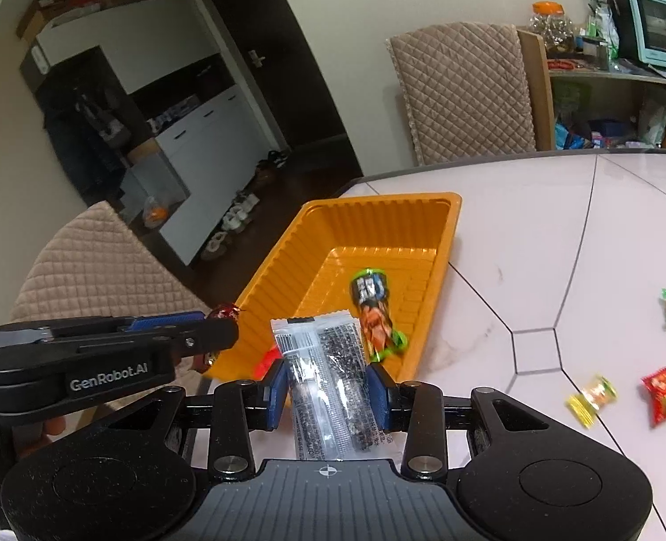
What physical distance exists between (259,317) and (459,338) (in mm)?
218

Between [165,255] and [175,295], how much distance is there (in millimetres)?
1275

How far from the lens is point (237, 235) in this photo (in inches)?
91.10

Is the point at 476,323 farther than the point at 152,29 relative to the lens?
No

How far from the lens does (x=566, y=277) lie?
0.974 feet

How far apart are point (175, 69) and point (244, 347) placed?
2.55 metres

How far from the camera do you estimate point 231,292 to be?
1.84 meters

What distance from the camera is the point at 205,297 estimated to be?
191.0cm

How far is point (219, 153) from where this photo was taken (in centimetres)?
240.9

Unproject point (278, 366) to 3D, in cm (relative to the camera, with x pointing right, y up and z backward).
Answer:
(-2.1, -3.6, -12.1)

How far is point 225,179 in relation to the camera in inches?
96.72

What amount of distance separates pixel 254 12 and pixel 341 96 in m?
1.96

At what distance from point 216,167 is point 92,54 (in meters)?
1.35

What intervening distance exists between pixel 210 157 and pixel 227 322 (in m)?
2.46

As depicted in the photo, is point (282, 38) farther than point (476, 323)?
Yes

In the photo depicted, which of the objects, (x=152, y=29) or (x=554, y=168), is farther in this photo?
(x=152, y=29)

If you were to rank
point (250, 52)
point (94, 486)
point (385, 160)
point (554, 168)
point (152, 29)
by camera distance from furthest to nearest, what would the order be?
1. point (250, 52)
2. point (152, 29)
3. point (385, 160)
4. point (554, 168)
5. point (94, 486)

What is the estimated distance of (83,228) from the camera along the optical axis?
0.68 metres

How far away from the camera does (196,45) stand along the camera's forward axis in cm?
215.1

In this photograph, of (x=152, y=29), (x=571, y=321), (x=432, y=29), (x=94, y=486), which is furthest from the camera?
(x=152, y=29)

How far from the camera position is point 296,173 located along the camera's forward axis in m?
2.73

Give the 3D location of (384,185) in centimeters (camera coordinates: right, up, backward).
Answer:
(8.9, 14.8, -56.0)

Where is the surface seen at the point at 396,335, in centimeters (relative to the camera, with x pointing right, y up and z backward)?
(6.0, -6.1, -30.5)
